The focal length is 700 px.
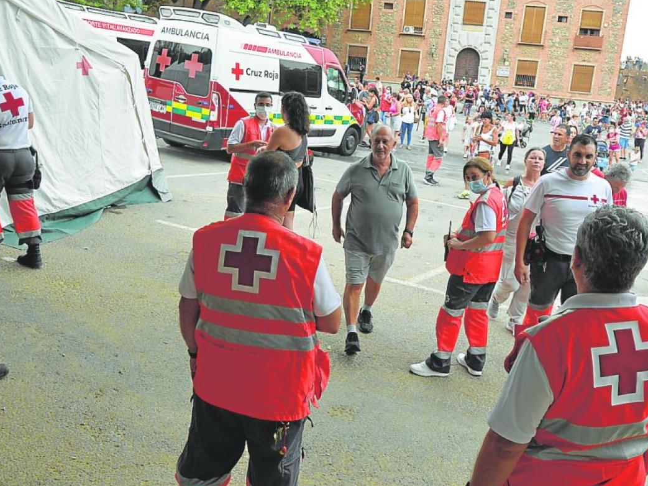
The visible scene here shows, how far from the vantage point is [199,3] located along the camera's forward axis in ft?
91.1

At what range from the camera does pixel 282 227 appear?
2574mm

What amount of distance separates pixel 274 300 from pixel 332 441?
192cm

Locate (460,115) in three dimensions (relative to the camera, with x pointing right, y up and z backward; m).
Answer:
(7.04, 6.61, -36.90)

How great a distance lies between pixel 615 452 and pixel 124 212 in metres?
7.50

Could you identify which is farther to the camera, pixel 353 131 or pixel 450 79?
pixel 450 79

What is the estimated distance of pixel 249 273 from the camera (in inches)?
96.4

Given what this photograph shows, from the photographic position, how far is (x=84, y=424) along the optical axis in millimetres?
3921

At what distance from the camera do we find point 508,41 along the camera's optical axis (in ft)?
149

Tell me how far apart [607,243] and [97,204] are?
23.8 feet

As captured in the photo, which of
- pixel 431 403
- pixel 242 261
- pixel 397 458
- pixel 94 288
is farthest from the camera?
pixel 94 288

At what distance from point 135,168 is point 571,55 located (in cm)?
4198

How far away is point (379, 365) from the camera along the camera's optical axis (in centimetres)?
530

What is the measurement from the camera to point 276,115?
45.0 ft

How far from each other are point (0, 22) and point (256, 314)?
18.5 ft

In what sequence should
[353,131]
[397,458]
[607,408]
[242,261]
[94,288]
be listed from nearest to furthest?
[607,408] < [242,261] < [397,458] < [94,288] < [353,131]

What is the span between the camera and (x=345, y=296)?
5451 millimetres

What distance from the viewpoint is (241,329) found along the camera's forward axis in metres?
2.48

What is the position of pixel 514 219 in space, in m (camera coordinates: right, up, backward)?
(1.67, 0.20, -6.29)

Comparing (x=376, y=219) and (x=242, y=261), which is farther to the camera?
(x=376, y=219)

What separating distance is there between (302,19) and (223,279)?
28.8 m

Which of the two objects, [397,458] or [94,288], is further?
[94,288]

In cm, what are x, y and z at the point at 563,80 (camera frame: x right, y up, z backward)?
(1532, 1044, -4612)
